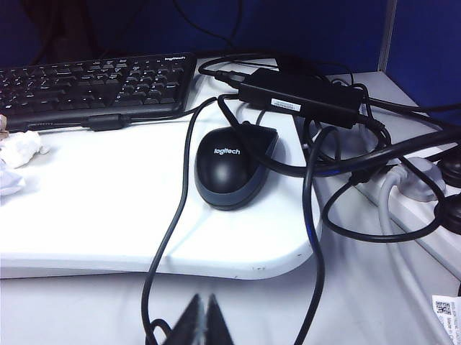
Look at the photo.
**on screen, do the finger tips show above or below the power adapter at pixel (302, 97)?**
Below.

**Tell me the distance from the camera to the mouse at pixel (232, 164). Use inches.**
9.2

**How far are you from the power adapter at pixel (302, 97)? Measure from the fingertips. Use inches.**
11.5

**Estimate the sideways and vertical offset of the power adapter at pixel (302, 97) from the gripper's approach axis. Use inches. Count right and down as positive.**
[3.0, 1.3]

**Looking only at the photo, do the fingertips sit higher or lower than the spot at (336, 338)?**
Higher.

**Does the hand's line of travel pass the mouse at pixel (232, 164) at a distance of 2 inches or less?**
Yes.

